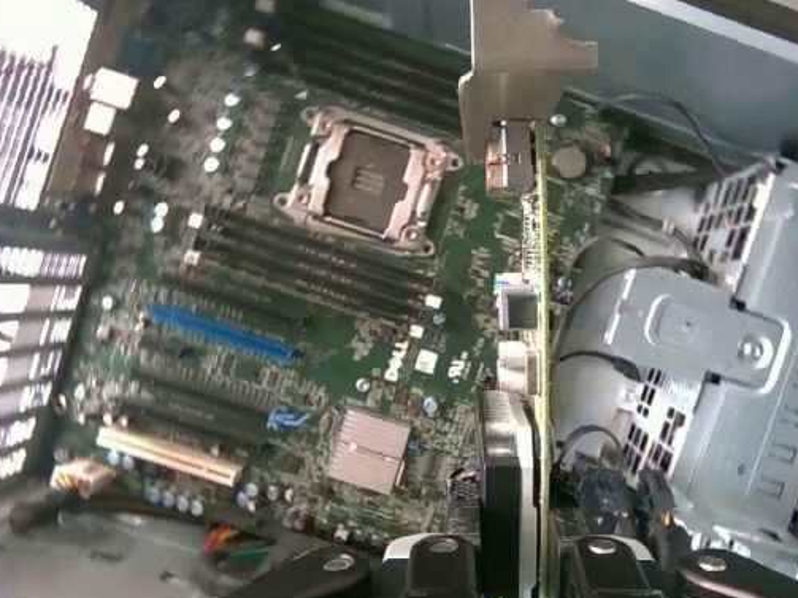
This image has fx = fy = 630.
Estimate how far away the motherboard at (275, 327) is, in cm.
38.9
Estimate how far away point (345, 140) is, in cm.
38.1
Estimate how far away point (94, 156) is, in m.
0.36
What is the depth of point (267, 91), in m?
0.38
